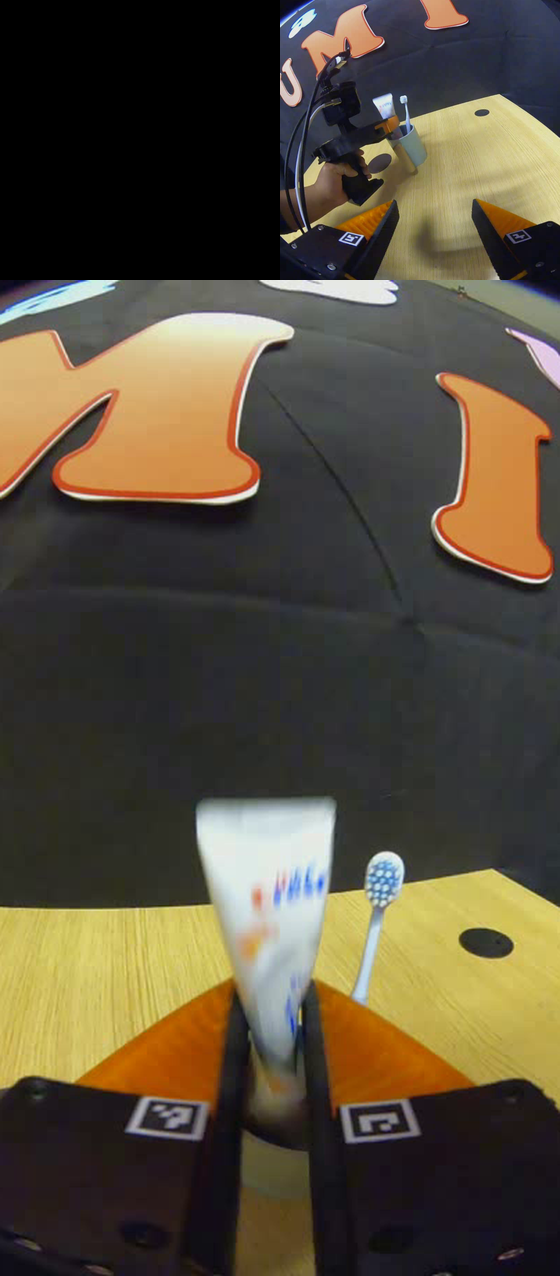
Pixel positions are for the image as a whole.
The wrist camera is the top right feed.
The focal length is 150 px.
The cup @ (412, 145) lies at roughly 0.336 m from the camera.
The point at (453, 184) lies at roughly 0.270 m from the camera.
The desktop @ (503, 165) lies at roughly 0.256 m from the camera.
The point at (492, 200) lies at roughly 0.205 m from the camera.
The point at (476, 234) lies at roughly 0.164 m from the camera.
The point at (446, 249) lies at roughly 0.158 m from the camera.
